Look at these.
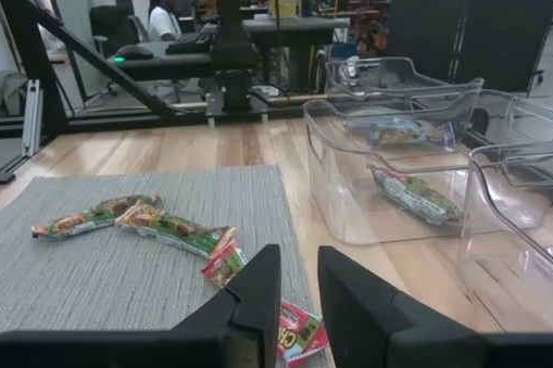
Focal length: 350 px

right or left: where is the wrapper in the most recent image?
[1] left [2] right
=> [1] left
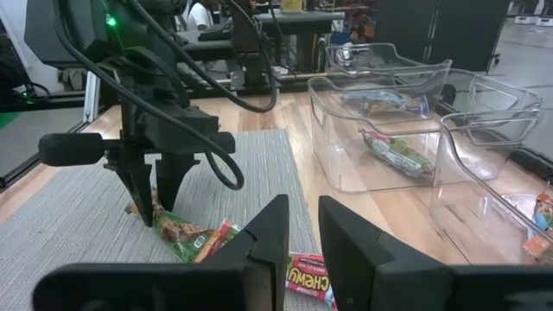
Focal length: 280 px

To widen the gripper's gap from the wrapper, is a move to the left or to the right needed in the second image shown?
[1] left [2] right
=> [1] left
